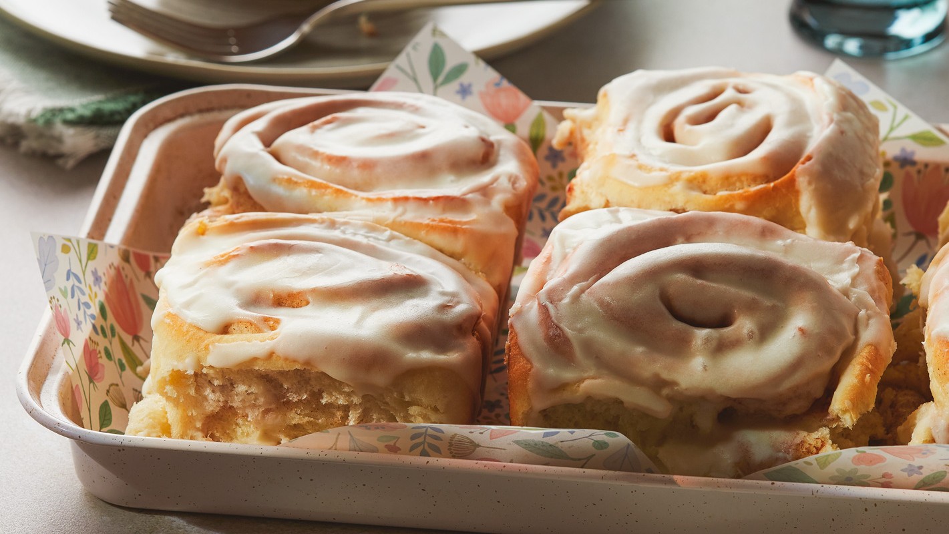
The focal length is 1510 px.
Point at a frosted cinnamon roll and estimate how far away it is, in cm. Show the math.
Location: (700, 336)
Edge pixels: (509, 324), (891, 350)
Size in pixels = sqrt((891 - 509)**2 + (350 - 324)**2) = 383 px
Actual size ~ 9.0 cm
Depth = focal length * actual size / size in pixels = 1510 * 9.0 / 383 = 35.5 cm
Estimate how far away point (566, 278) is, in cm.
36.4
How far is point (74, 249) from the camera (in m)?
0.398
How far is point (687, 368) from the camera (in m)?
0.347
